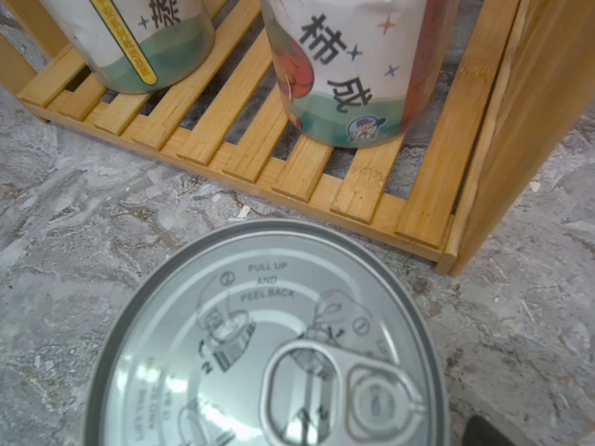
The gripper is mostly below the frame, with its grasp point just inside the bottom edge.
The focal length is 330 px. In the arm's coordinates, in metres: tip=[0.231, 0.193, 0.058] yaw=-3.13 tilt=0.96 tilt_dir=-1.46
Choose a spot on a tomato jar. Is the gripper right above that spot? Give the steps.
Tomato jar: at (358, 15)
Spot straight below the gripper: (310, 433)
Gap right in the image ≈ 0.021 m
Gap up in the image ≈ 0.118 m
Image right, in the arm's axes = (cos(yaw), sin(yaw)) = (cos(-3.13), sin(-3.13)) = (-1.000, -0.012)
Image up, in the arm's axes = (-sin(yaw), cos(yaw)) = (0.012, -1.000)
Move = gap right × image right + gap up × image up = 0.021 × (-1.000, -0.012) + 0.118 × (0.012, -1.000) = (-0.020, -0.118) m
New position = tip + move = (0.231, 0.193) + (-0.020, -0.118) = (0.211, 0.075) m
Distance to move = √((-0.020)² + (-0.118)²) = 0.120 m
Lined up (within 0.02 m)? 0.120 ≥ 0.02, so no
